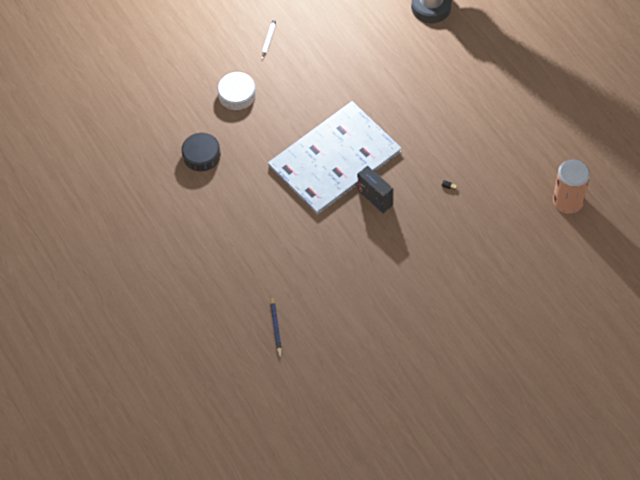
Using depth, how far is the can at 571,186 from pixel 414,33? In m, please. 0.59 m
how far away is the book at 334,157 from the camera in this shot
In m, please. 3.30 m
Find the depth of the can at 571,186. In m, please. 3.13 m
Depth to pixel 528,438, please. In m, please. 2.98 m
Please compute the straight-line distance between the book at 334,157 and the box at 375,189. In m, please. 0.16 m
